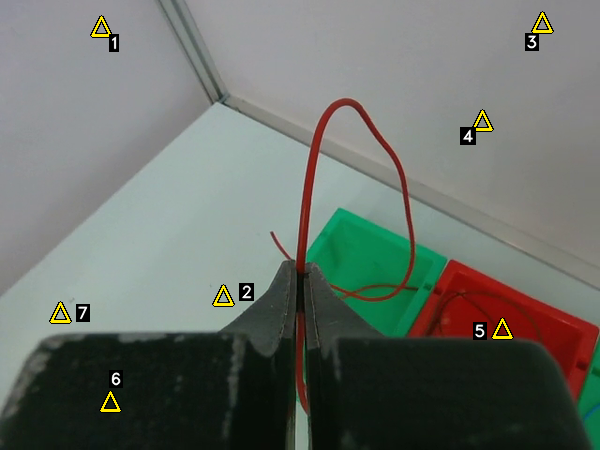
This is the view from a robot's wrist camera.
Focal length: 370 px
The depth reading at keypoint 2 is 45.2 centimetres.
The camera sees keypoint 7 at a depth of 48.9 centimetres.
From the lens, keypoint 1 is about 49.6 centimetres away.
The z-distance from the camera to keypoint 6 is 3.1 centimetres.
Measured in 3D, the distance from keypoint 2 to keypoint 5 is 30.7 centimetres.
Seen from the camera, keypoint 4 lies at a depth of 34.4 centimetres.
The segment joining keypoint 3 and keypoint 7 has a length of 60.5 centimetres.
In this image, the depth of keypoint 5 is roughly 34.5 centimetres.
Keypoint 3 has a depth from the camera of 24.9 centimetres.
